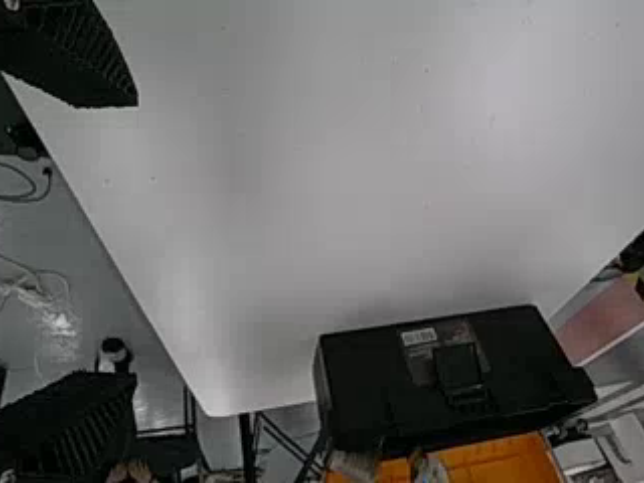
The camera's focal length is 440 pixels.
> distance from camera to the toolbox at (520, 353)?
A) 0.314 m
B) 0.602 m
B
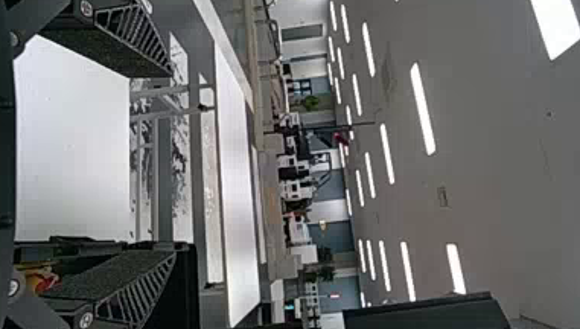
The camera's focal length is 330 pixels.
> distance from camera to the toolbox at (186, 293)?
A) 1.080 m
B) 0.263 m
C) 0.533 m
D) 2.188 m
C
